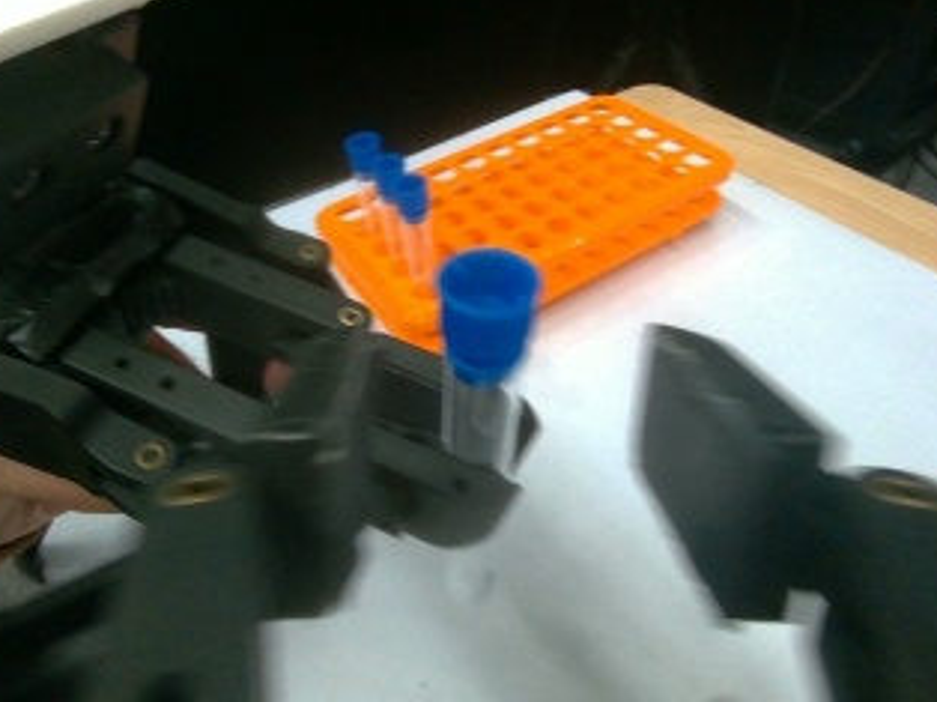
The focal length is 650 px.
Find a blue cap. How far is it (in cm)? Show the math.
Pixel: (490, 279)
Edge pixels: (489, 249), (489, 383)
Apparent size = 383 − 249 = 134 px
Physical size ≈ 2.2 cm
Distance = focal length × physical size / apparent size = 650 × 2.2 / 134 = 10.7 cm
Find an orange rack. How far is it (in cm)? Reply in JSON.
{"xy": [583, 186], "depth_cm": 40.3}
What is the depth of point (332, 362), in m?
0.09
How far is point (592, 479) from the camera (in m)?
0.31
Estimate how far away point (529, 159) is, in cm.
42.1
